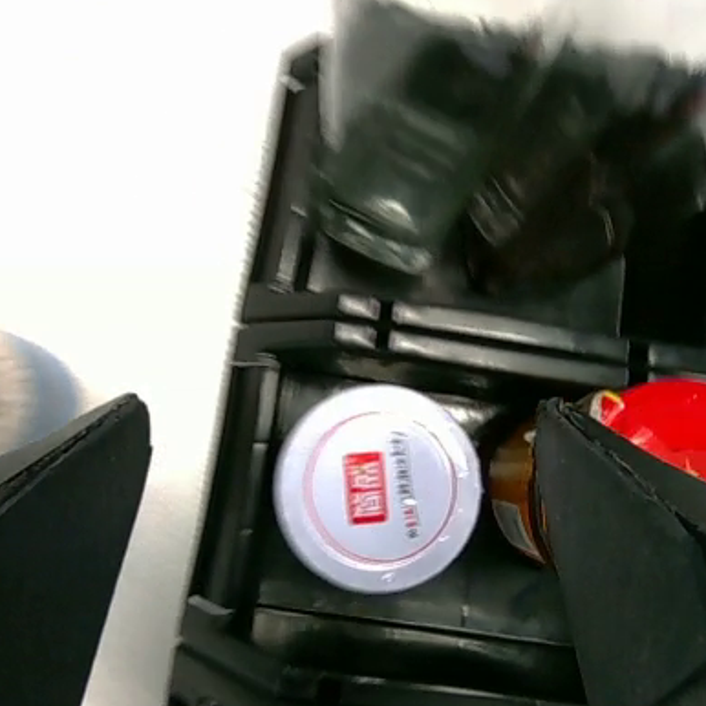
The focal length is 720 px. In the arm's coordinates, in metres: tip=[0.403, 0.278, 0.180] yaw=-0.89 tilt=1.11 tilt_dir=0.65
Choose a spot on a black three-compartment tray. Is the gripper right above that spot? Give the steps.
Black three-compartment tray: pixel (295, 666)
Where the gripper would land: (332, 439)
Gap right in the picture ≈ -0.009 m
Gap up in the picture ≈ -0.070 m
Picture right, in the arm's axes = (cos(yaw), sin(yaw)) = (cos(-0.89), sin(-0.89)) = (0.629, -0.777)
Picture up, in the arm's axes = (-sin(yaw), cos(yaw)) = (0.777, 0.629)
Move = gap right × picture right + gap up × picture up = -0.009 × (0.629, -0.777) + (-0.070) × (0.777, 0.629) = (-0.060, -0.037) m
Target = tip + move = (0.403, 0.278) + (-0.060, -0.037) = (0.343, 0.241) m
Length of the move = √((-0.060)² + (-0.037)²) = 0.070 m
Lined up (within 0.02 m)? 0.070 ≥ 0.02, so no
